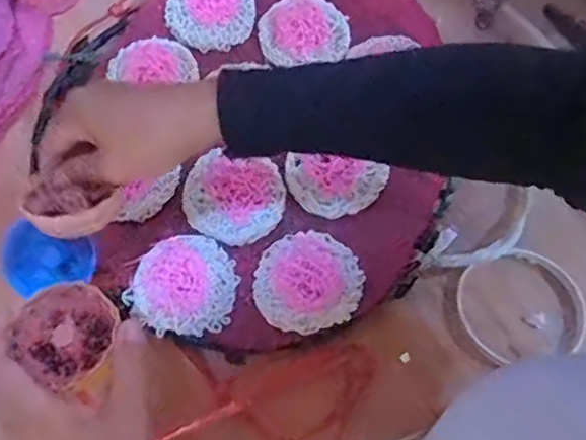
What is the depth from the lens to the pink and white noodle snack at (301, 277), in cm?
44.8
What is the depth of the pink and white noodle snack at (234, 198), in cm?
48.1
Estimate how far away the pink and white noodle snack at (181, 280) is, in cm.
45.5
